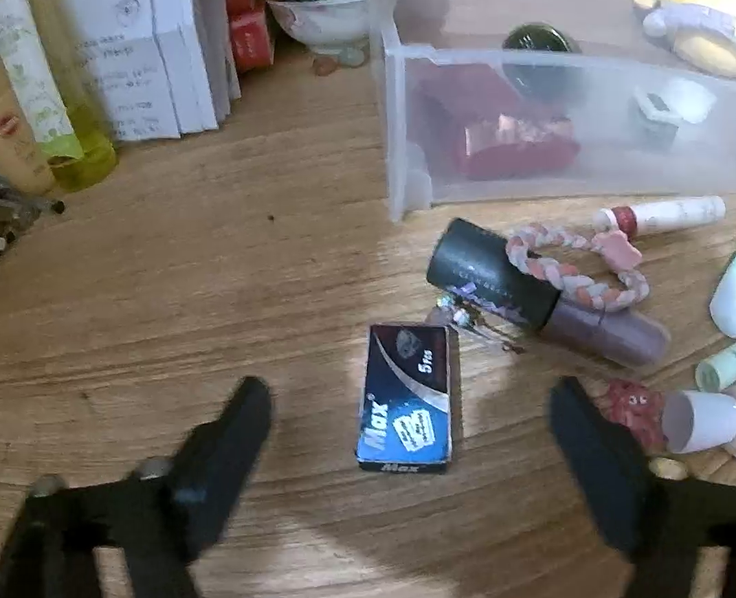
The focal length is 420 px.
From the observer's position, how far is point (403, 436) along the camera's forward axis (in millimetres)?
118

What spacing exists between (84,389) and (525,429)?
0.167m

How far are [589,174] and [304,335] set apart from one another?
0.142 m

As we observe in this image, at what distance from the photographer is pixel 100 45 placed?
0.566ft

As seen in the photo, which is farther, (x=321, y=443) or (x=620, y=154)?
(x=620, y=154)

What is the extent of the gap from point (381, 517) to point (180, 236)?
14.8 cm

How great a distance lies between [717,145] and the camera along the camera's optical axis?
145mm

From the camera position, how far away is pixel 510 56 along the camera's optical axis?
0.116m

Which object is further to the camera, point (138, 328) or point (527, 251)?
point (138, 328)

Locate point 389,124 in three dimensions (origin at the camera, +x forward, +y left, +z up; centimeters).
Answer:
(13.9, -0.7, 6.1)

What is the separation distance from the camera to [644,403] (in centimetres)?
12.0

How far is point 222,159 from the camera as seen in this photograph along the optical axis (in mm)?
215

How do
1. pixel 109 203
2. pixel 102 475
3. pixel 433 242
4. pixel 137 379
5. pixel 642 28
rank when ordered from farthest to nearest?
pixel 642 28
pixel 109 203
pixel 433 242
pixel 137 379
pixel 102 475

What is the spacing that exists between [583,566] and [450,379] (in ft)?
0.245

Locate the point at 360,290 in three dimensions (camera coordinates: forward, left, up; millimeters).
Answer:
(160, 3, 3)

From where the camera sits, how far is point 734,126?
0.133m

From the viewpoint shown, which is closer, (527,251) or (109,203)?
(527,251)

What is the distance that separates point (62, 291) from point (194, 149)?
0.111 metres

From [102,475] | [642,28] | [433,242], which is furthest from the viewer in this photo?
[642,28]

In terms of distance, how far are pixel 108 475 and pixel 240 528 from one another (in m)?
0.055

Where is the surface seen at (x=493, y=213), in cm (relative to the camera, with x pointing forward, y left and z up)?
(17.7, -5.5, 3.8)

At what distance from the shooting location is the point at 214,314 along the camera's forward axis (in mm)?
158

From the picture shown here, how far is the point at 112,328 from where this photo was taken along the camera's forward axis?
6.19 inches
